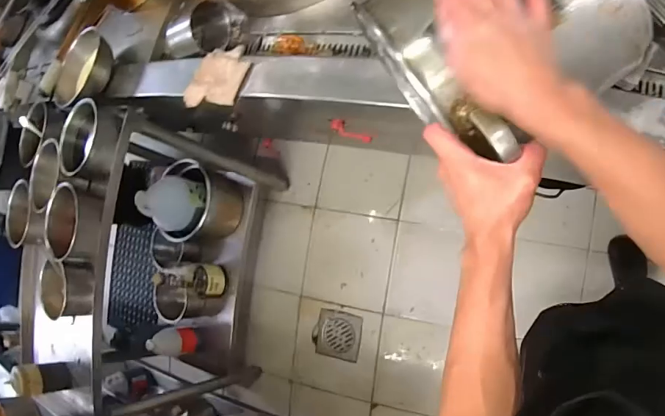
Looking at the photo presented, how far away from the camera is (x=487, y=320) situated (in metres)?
0.39

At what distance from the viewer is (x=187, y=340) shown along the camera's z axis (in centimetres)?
143.6

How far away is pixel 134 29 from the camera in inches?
40.94

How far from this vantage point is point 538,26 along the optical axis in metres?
0.34

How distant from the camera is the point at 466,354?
1.274 ft

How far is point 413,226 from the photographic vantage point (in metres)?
1.46

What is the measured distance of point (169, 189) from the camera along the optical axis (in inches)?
49.65

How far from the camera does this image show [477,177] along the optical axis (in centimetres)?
38.3

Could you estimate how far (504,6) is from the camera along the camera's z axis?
0.35m
